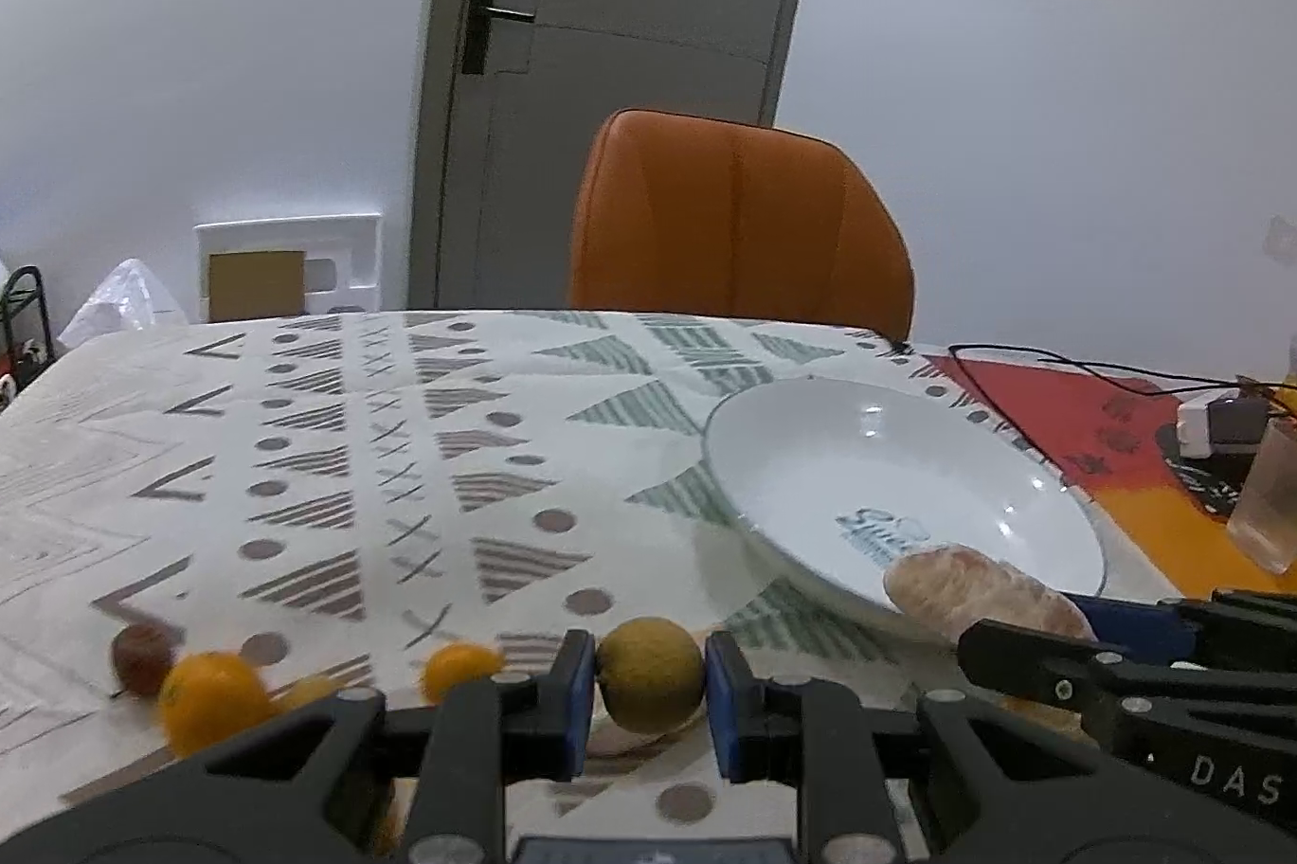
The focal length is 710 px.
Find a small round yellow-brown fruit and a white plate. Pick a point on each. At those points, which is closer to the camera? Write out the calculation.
Small round yellow-brown fruit: at (649, 657), depth ≈ 14.0 cm
White plate: at (849, 477), depth ≈ 36.9 cm
Comparison: 14.0 < 36.9
Closer: small round yellow-brown fruit
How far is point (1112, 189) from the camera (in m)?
0.808
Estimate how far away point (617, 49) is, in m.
1.435
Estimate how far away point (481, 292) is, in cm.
165.7
